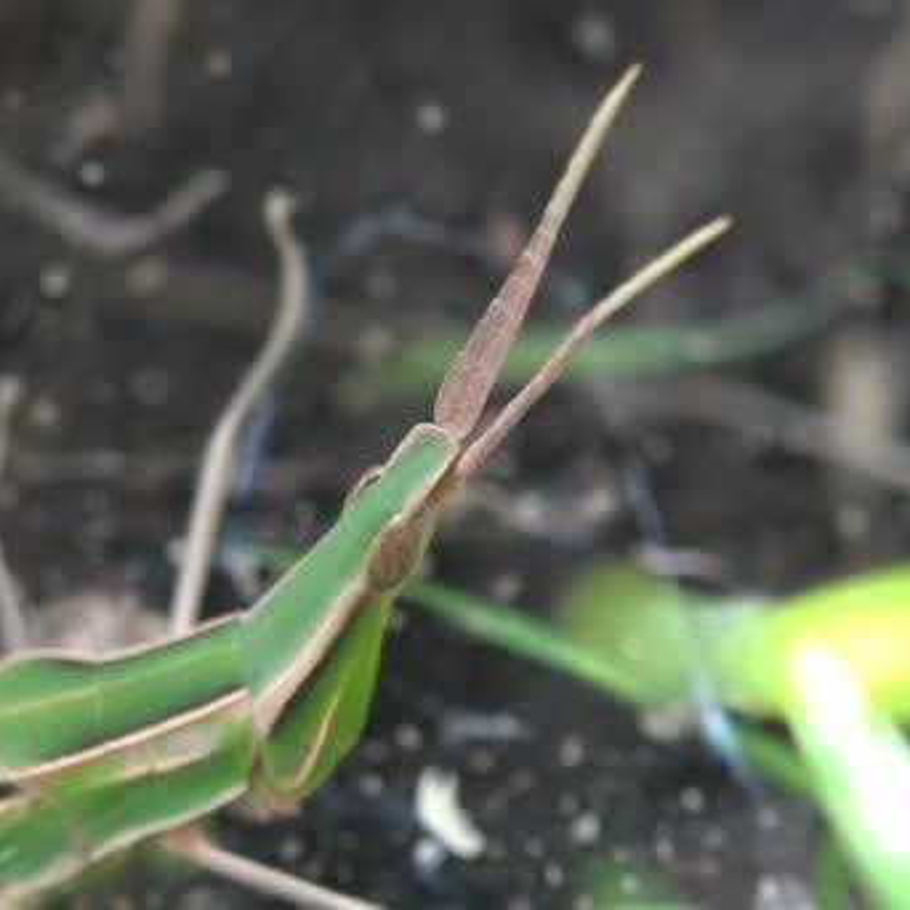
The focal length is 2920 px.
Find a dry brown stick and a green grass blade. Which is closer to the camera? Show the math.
Dry brown stick: at (238, 413), depth ≈ 12.5 cm
Green grass blade: at (607, 347), depth ≈ 15.3 cm
Depths: 12.5 < 15.3
Closer to the camera: dry brown stick
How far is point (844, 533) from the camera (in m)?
0.15
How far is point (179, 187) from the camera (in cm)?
14.4
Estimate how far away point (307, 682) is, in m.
0.11
